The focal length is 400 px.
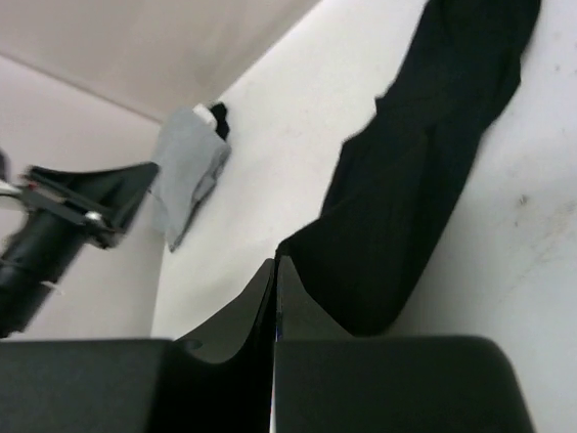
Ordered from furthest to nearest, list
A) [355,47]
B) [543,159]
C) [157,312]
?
[157,312], [355,47], [543,159]

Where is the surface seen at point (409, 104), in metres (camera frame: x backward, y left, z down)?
(-0.408, -0.124, -0.114)

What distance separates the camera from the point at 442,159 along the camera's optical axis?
1.171 feet

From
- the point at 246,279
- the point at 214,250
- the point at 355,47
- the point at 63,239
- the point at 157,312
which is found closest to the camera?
the point at 63,239

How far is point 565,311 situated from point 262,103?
547 mm

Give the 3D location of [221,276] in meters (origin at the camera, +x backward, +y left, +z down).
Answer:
(-0.640, 0.106, 0.096)

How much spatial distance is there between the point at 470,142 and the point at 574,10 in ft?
0.407

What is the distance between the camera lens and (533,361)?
10.60 inches

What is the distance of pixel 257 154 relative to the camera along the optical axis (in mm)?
655

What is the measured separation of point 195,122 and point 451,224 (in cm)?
55.5

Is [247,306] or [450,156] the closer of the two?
[247,306]

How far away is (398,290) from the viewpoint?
1.129 ft

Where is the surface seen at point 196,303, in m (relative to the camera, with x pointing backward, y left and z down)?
(-0.684, 0.155, 0.147)

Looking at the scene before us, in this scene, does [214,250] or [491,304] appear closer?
[491,304]

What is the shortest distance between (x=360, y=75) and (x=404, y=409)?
51.3 centimetres

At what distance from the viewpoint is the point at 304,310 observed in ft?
0.311

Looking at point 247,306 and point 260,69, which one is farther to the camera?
point 260,69

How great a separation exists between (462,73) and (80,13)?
0.684 meters

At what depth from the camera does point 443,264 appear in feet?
1.121

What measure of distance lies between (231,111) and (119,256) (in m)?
0.402

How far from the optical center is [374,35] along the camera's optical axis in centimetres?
49.9

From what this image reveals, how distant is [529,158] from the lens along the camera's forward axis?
308 mm

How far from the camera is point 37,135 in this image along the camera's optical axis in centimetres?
84.4
